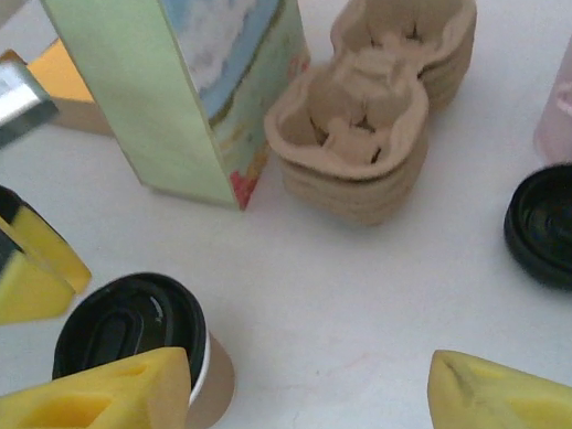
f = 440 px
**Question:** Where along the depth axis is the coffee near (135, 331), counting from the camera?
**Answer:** about 23.8 centimeters

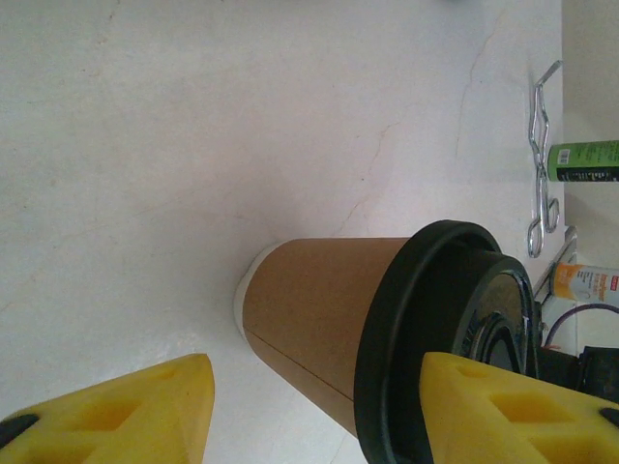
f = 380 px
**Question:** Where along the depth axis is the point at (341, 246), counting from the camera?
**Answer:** about 15.3 centimeters

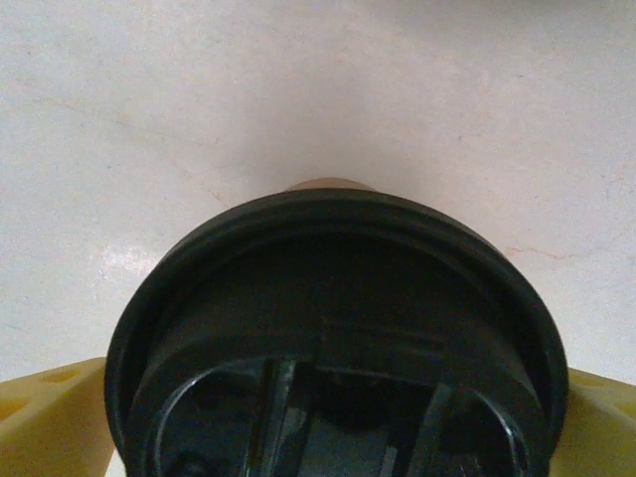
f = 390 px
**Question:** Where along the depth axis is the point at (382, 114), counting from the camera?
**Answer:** about 14.3 centimeters

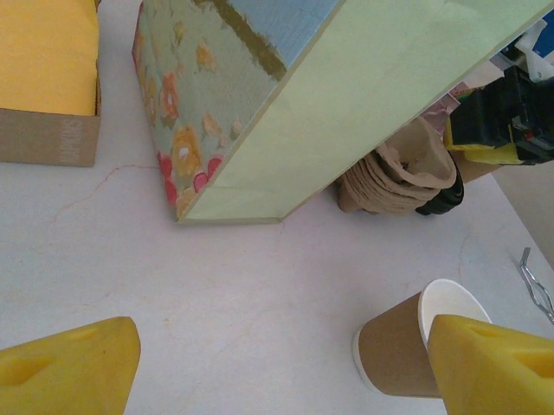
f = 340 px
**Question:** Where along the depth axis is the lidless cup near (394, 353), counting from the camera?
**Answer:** about 25.9 centimeters

